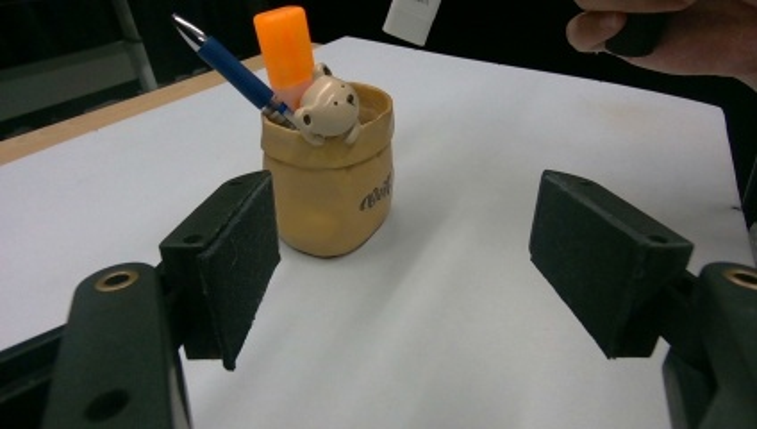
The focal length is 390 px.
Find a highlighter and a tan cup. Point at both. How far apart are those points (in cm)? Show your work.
Highlighter: at (282, 31), depth ≈ 19.3 cm
Tan cup: at (334, 176), depth ≈ 19.9 cm
Difference in the image plane ≈ 7.6 cm
Depth difference = 19.9 - 19.3 = 0.6 cm
Total distance = sqrt(difference in the image plane^2 + depth difference^2) = sqrt(7.6^2 + 0.6^2) = 7.6 cm
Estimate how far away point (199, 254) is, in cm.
7.1
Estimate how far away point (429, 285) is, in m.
0.216
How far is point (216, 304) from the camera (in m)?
0.074
